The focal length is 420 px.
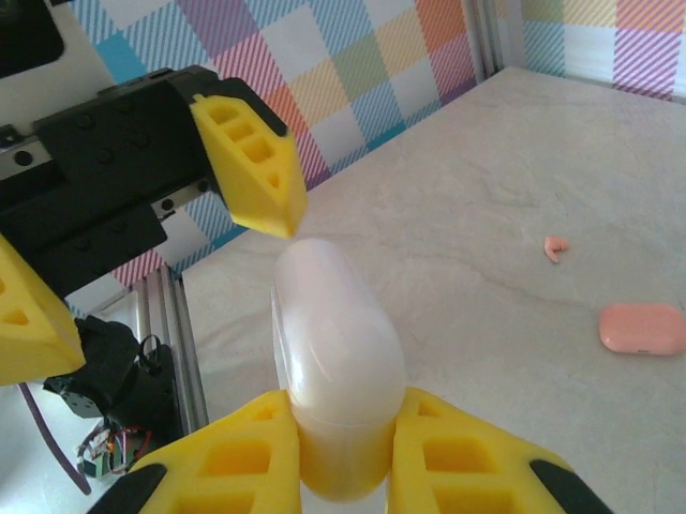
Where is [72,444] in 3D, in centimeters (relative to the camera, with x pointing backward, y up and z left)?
(-54.5, -24.4, 34.7)

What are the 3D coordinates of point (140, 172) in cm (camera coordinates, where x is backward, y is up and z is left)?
(-17.7, 3.6, 8.3)

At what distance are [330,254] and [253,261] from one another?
580 millimetres

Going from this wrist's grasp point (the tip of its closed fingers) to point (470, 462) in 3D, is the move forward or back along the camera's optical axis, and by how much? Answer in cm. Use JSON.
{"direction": "back", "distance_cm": 2.6}

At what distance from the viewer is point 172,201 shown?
190mm

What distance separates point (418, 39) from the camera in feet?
2.452

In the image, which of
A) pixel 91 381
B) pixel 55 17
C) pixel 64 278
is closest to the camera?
pixel 55 17

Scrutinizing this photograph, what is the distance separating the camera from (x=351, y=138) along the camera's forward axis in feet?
2.602

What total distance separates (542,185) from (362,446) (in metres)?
0.534

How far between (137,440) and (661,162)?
26.74 inches

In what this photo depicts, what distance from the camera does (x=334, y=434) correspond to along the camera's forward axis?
7.4 cm

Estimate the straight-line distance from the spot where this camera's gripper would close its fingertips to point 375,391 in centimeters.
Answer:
2.5

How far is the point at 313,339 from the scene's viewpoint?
2.96 inches

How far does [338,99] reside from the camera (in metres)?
0.743

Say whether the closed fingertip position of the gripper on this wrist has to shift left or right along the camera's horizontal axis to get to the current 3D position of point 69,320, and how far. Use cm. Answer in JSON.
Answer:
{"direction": "left", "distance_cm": 8.7}

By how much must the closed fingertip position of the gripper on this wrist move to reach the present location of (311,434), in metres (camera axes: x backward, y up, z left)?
(0.018, 0.004, 0.006)

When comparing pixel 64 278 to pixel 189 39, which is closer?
pixel 64 278

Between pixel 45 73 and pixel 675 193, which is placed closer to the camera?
pixel 45 73

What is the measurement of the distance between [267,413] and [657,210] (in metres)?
0.505

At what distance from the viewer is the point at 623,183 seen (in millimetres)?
480

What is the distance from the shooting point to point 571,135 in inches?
22.52

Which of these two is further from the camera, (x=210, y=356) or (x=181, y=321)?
(x=181, y=321)

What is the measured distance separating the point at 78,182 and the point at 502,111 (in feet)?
2.180

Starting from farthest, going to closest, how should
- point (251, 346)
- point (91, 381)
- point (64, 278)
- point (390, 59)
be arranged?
point (390, 59), point (251, 346), point (91, 381), point (64, 278)

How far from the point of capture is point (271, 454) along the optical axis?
0.223 ft

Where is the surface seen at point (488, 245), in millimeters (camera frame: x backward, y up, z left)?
(-496, 15, -177)

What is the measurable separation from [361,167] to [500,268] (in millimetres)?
342
